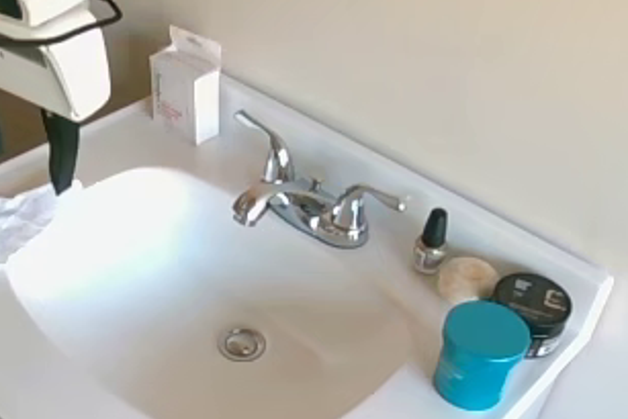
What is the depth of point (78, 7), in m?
0.583
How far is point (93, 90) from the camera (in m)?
0.604
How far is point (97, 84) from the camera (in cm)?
60.6
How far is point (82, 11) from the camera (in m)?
0.583
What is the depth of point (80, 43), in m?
0.580
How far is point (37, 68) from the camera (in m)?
0.601
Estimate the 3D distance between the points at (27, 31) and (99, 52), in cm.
5.4
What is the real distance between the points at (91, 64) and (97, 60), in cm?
0.7
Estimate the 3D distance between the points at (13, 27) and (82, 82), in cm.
6.0
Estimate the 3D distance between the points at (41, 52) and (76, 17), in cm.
3.7
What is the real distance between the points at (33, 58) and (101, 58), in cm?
5.0
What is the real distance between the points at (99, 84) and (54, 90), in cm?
3.4
